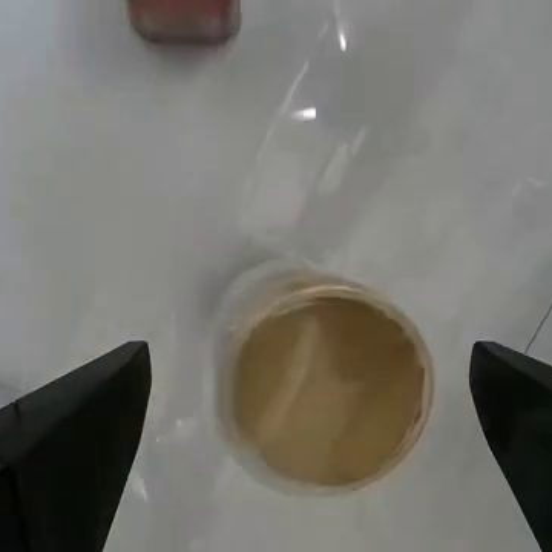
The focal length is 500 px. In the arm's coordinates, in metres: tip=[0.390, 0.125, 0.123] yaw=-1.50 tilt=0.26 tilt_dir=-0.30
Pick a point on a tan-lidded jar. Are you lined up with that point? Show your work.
Tan-lidded jar: at (325, 370)
Going straight down, the gripper lands at: (303, 347)
Error right in the image ≈ 0.007 m
Error up in the image ≈ -0.006 m
Image right, in the arm's axes = (cos(yaw), sin(yaw)) = (cos(-1.50), sin(-1.50)) = (0.071, -0.997)
Image up, in the arm's axes = (-sin(yaw), cos(yaw)) = (0.997, 0.071)
Move = error right · image right + error up · image up = 0.007 · (0.071, -0.997) + (-0.006) · (0.997, 0.071) = (-0.005, -0.007) m
New position = tip + move = (0.390, 0.125) + (-0.005, -0.007) = (0.385, 0.118) m
Length of the move = √((-0.005)² + (-0.007)²) = 0.009 m
Lined up (within 0.02 m)? 0.009 < 0.02, so yes
